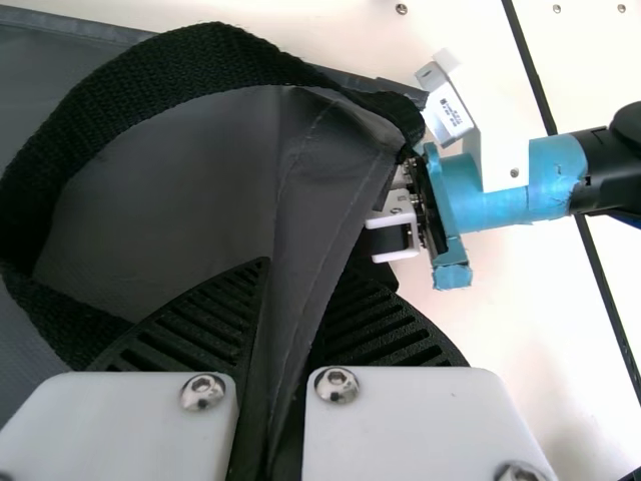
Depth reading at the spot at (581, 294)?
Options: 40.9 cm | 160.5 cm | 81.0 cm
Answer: 40.9 cm
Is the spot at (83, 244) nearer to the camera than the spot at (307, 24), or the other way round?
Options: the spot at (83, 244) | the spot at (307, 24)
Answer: the spot at (83, 244)
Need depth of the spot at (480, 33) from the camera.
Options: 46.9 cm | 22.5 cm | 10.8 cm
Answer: 46.9 cm
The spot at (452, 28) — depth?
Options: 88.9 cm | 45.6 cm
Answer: 45.6 cm
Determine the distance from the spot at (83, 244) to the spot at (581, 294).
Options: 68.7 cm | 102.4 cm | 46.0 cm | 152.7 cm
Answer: 46.0 cm
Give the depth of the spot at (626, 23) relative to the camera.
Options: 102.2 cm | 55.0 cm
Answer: 55.0 cm
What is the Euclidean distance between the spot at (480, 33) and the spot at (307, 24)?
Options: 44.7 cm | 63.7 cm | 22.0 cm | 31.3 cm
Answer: 22.0 cm
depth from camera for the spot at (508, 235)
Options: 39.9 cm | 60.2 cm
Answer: 39.9 cm
